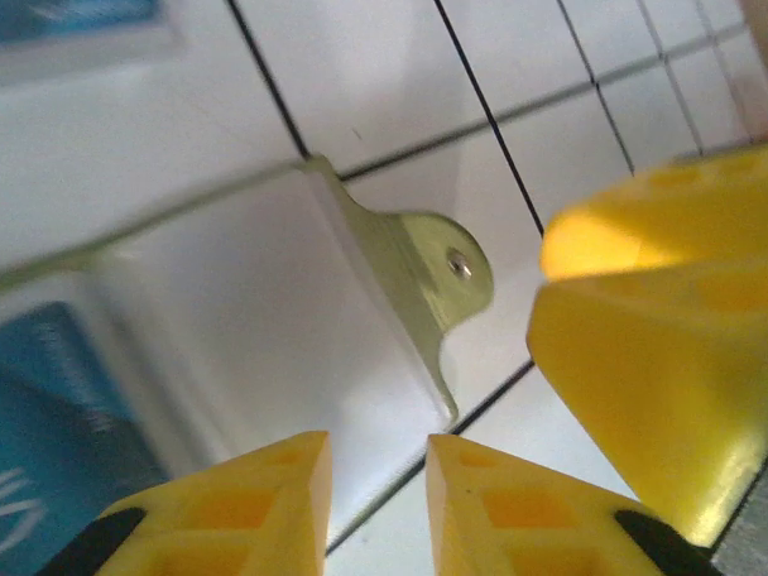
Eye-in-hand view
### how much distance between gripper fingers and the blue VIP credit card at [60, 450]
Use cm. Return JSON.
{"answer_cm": 7.1}

